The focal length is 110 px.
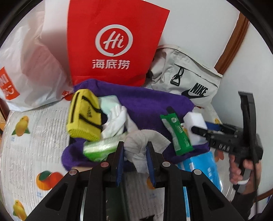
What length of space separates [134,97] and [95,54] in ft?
0.540

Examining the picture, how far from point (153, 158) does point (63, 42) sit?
380 millimetres

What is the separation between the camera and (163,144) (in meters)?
0.130

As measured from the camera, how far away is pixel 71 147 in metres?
0.156

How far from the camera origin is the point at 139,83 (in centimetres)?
32.1

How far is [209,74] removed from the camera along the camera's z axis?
30.9 centimetres

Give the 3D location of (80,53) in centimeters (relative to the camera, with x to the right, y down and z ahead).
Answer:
(-13.0, -15.5, 18.9)

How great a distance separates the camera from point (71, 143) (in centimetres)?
16.5

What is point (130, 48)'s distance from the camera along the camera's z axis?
21.3 cm

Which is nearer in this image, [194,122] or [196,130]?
[196,130]

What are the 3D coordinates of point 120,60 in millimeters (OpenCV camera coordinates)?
(-36, -147, 235)

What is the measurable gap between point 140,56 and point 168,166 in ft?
0.851

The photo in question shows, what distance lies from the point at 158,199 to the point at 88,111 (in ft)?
0.757

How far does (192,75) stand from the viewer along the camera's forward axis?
286 millimetres

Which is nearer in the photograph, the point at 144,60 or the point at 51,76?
the point at 51,76

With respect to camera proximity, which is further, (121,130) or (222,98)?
(222,98)

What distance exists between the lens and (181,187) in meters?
0.050
